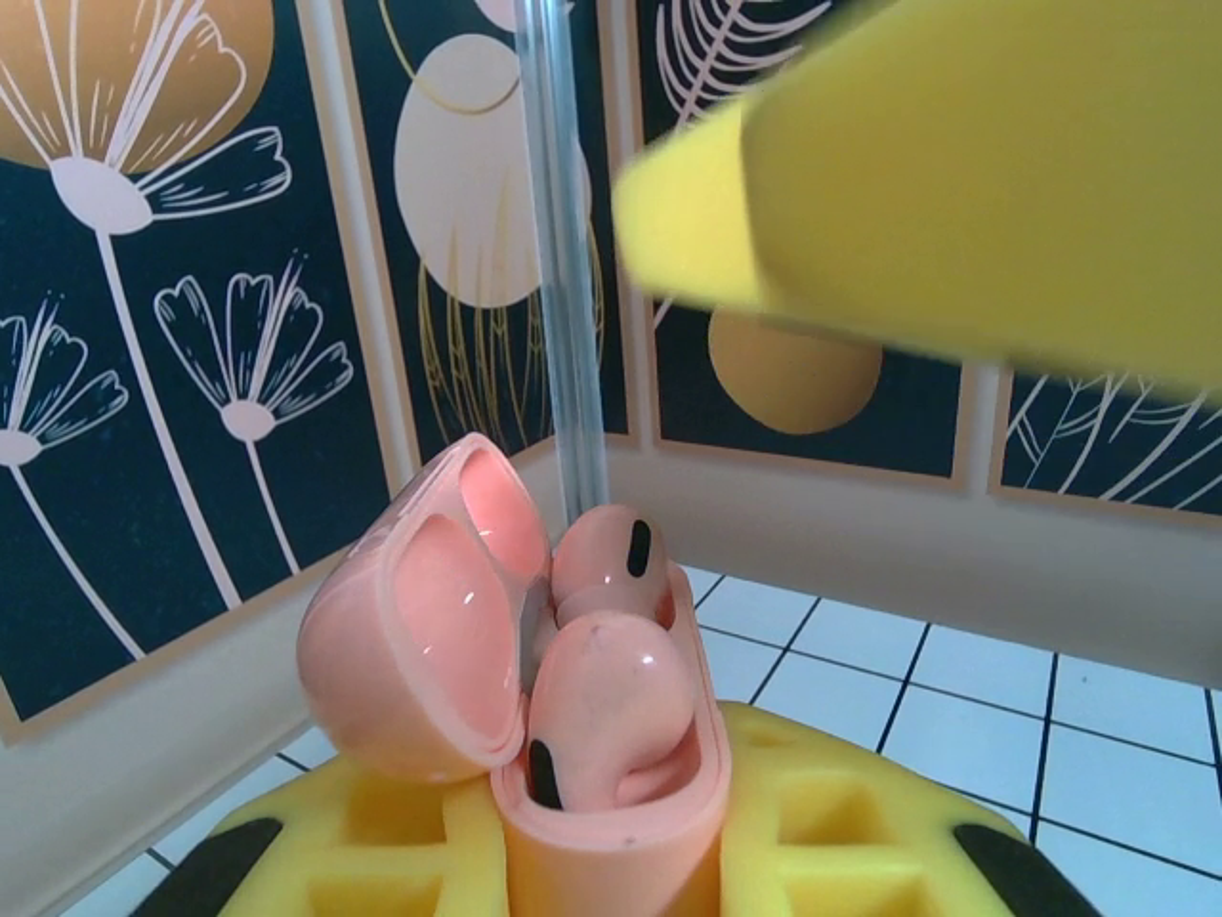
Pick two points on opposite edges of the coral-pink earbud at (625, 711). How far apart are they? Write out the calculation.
True span ≈ 1.4 cm
Opposite edges: (529, 711), (694, 711)
Span in the image = 694 − 529 = 165 px
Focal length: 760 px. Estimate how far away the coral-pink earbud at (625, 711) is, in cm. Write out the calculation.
Distance from the camera = focal length × true span / span in the image = 760 × 1.4 / 165 = 6.4 cm
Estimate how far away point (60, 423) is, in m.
0.46
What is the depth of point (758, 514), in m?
0.82
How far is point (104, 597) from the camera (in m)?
0.49
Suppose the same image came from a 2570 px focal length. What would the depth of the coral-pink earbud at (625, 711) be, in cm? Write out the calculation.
Distance from the camera = focal length × true span / span in the image = 2570 × 1.4 / 165 = 21.8 cm
